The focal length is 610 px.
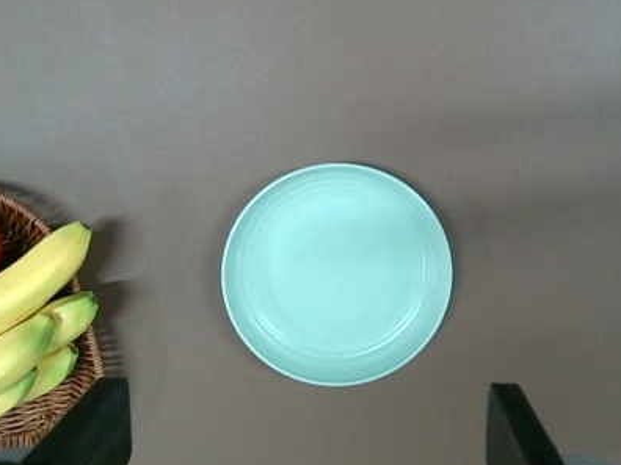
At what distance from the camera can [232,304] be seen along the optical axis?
543mm

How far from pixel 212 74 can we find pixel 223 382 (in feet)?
0.918

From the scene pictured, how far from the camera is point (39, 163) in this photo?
1.759 feet

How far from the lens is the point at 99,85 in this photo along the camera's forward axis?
1.712 feet

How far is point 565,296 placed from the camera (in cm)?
55.3

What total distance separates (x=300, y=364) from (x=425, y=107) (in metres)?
0.255

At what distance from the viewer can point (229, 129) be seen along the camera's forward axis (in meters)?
0.528

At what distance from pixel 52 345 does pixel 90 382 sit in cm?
7.1

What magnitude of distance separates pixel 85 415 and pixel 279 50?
0.426 metres

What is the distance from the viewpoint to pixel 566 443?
0.581m

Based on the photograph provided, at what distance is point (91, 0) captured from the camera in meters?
0.507

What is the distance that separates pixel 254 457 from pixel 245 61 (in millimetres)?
366

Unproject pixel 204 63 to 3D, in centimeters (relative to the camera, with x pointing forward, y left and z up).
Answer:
(51.7, 9.0, 14.5)

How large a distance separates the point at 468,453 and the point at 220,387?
24.3cm

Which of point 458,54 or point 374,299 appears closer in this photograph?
point 458,54

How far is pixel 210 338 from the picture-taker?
0.567 metres

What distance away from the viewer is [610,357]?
564mm

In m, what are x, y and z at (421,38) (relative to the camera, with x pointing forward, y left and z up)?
(0.508, -0.095, 0.167)

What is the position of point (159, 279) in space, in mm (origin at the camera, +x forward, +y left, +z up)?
(556, 134, -41)

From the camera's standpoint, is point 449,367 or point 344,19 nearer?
point 344,19

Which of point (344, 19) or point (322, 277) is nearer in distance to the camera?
point (344, 19)
